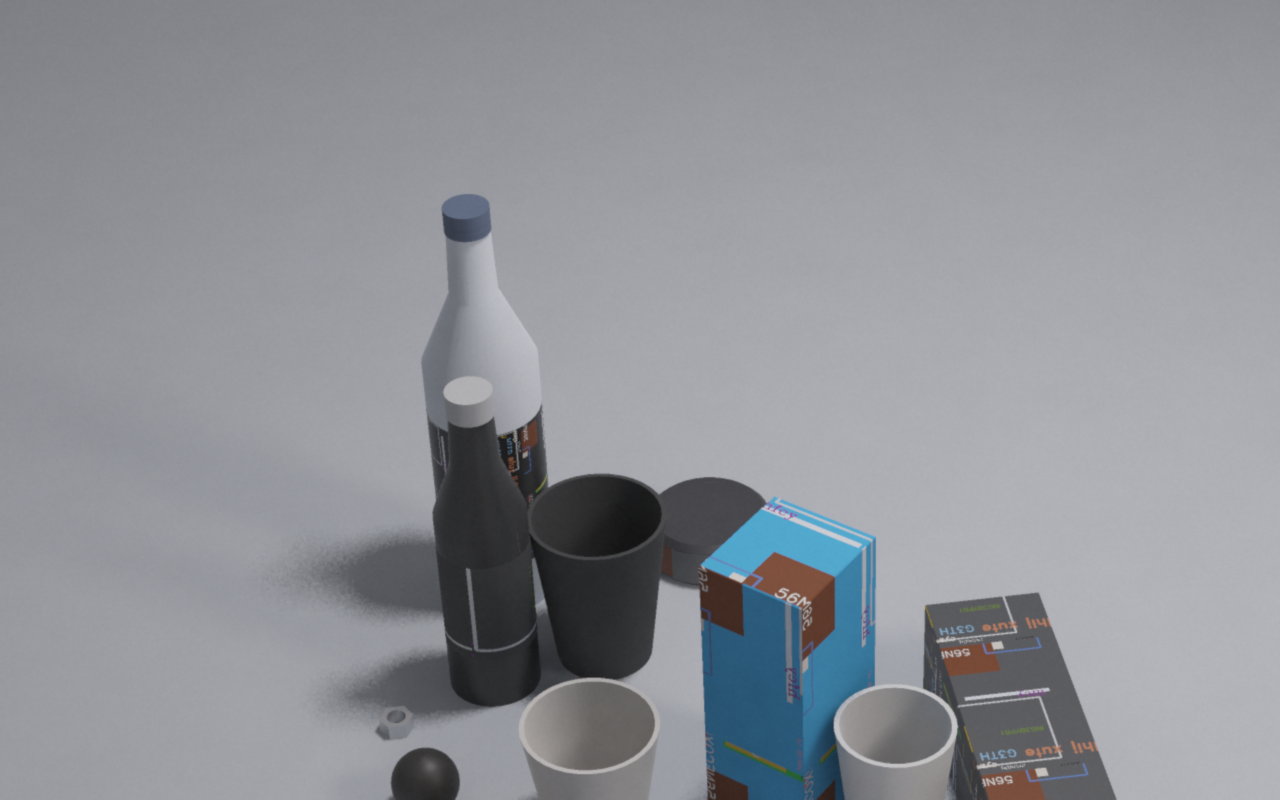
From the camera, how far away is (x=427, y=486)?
1.99 meters

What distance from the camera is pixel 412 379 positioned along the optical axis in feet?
6.89

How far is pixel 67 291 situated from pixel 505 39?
0.52 meters

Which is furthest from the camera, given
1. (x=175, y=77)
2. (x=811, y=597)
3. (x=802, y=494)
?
(x=175, y=77)

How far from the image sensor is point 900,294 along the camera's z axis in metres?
2.17

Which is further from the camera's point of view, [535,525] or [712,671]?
[535,525]

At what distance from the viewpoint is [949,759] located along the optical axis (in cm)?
161.2

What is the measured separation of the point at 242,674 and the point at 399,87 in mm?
792

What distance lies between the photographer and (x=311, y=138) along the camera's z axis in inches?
94.66

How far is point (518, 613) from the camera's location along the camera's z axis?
1758 millimetres

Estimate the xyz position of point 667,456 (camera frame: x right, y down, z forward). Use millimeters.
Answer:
(20, 41, 2006)

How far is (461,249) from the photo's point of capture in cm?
172.6

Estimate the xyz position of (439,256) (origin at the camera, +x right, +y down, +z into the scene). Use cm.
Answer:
(-16.3, -11.6, 224.0)

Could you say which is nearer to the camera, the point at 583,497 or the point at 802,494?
the point at 583,497

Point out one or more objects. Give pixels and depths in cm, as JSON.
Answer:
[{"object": "nut", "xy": [394, 717], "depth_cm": 178.3}, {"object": "bottle", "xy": [484, 558], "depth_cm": 172.2}]

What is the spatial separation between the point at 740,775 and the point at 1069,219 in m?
0.75

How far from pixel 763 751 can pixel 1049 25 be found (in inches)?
42.33

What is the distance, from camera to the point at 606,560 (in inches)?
68.27
